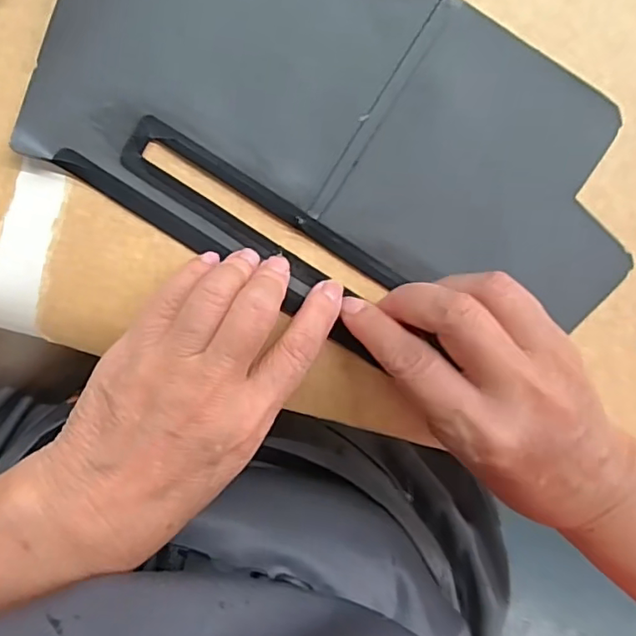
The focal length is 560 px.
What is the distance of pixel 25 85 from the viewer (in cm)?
24.4

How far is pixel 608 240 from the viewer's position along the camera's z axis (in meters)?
0.300

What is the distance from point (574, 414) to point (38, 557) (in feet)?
0.712

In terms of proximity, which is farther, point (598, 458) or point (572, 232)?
point (572, 232)

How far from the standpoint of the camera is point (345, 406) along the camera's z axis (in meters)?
0.299

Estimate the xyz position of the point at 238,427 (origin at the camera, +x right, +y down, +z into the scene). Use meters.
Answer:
(-0.034, 0.045, 0.232)

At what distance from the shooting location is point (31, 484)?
0.686 feet

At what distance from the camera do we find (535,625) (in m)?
1.254

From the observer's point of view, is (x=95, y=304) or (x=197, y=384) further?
(x=95, y=304)

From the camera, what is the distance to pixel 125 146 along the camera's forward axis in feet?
0.843

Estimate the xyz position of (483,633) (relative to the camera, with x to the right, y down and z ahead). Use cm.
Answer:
(11.0, 21.8, 42.9)

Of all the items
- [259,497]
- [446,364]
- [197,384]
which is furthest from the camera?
[259,497]

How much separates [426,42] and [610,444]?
0.196m

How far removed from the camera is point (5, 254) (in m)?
0.258

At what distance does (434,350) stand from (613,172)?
132 mm

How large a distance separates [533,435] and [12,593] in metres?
0.207

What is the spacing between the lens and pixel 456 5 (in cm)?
26.7

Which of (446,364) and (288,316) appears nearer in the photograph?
(446,364)

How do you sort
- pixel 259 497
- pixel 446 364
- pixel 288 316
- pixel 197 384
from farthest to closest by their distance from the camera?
pixel 259 497, pixel 288 316, pixel 446 364, pixel 197 384

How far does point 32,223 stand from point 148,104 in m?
0.081

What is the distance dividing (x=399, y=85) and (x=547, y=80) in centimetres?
7.0

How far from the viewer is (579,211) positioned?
0.295 meters

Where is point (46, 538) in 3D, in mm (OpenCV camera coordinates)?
(-105, 84, 206)
